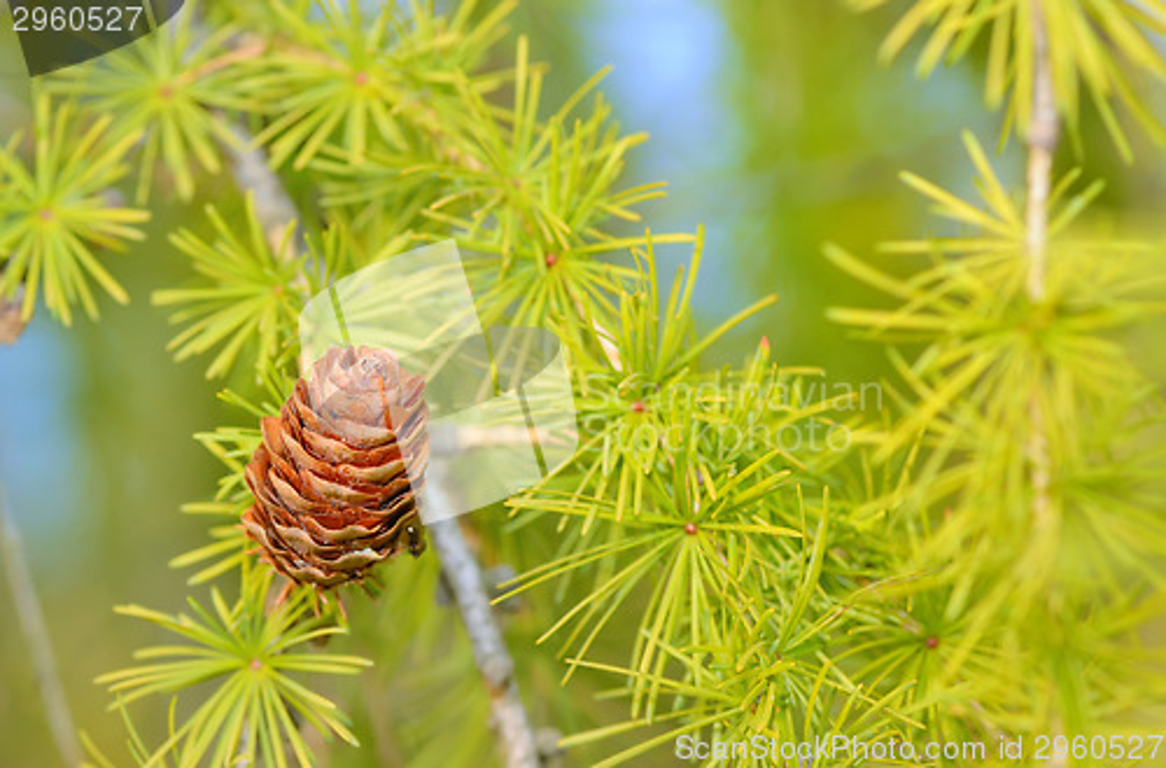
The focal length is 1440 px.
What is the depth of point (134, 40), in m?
0.238
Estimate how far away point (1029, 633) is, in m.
0.165
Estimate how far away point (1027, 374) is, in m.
0.166
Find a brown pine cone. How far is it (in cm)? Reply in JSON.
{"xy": [341, 470], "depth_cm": 18.8}
